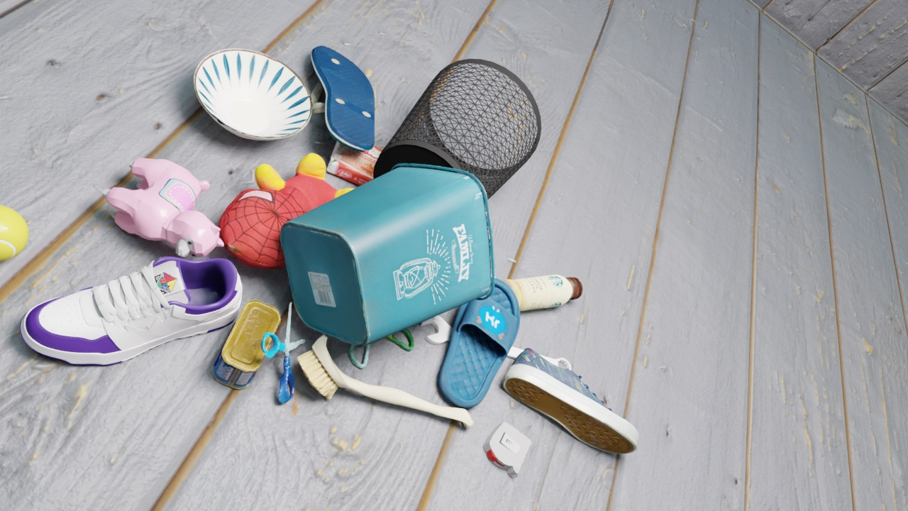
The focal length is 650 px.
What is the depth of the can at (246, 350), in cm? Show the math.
Opposite edges: (267, 303), (227, 386)
Physical size ≈ 11.6 cm
Size in the image = √((267 − 227)² + (386 − 303)²) = 92 px
Depth = focal length × physical size ÷ size in the image = 650 × 11.6 ÷ 92 = 82.0 cm
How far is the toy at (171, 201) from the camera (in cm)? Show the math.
Opposite edges: (104, 192), (223, 245)
Physical size ≈ 16.9 cm
Size in the image = √((223 − 104)² + (245 − 192)²) = 130 px
Depth = focal length × physical size ÷ size in the image = 650 × 16.9 ÷ 130 = 84.5 cm
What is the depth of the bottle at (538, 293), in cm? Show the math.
Opposite edges: (515, 295), (582, 288)
Physical size ≈ 11.6 cm
Size in the image = √((582 − 515)² + (295 − 288)²) = 67 px
Depth = focal length × physical size ÷ size in the image = 650 × 11.6 ÷ 67 = 112.5 cm
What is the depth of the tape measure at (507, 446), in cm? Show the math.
Opposite edges: (490, 435), (524, 460)
Physical size ≈ 6.1 cm
Size in the image = √((524 − 490)² + (460 − 435)²) = 42 px
Depth = focal length × physical size ÷ size in the image = 650 × 6.1 ÷ 42 = 94.4 cm
